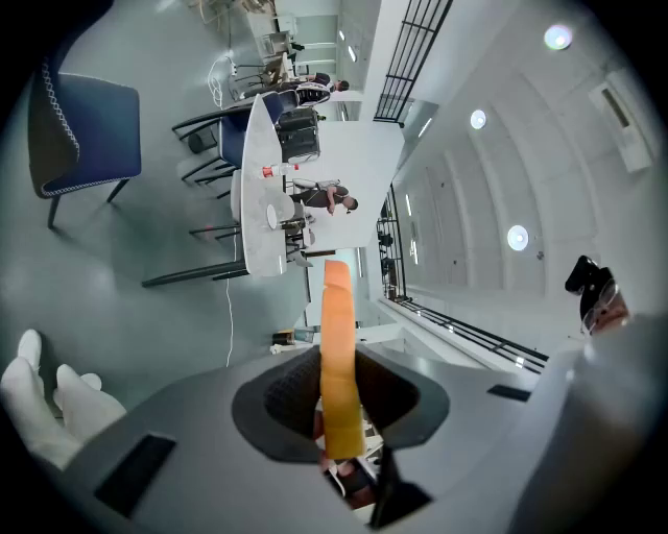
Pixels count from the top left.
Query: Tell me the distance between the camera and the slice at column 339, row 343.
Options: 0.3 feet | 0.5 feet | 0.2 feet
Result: 0.3 feet
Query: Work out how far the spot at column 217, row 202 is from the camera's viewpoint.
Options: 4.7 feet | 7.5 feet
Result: 4.7 feet
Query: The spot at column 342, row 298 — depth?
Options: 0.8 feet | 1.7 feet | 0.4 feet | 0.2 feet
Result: 0.4 feet
